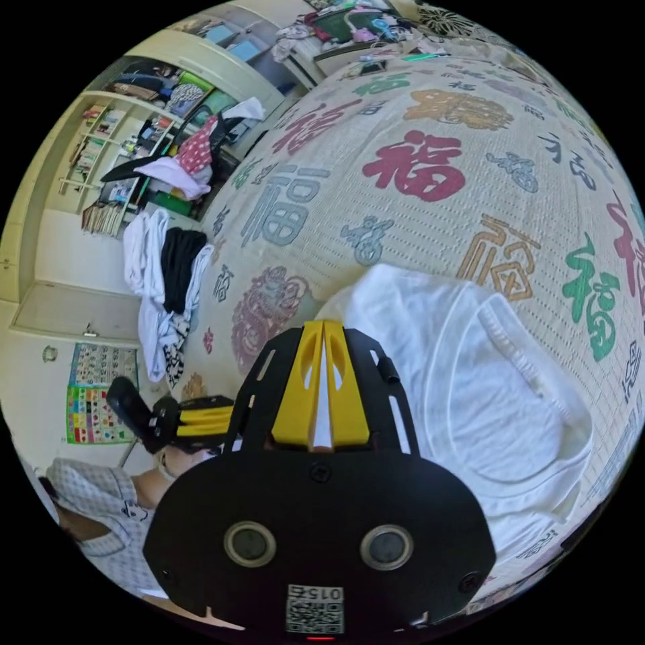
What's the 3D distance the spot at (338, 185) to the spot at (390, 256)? The distance is about 0.13 metres.
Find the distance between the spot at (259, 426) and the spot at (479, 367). I'd say 0.15 metres.
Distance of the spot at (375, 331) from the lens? Approximately 0.16 metres.
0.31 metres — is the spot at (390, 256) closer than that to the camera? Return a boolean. True
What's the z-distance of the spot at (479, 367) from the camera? The spot at (479, 367) sits about 0.11 metres away.
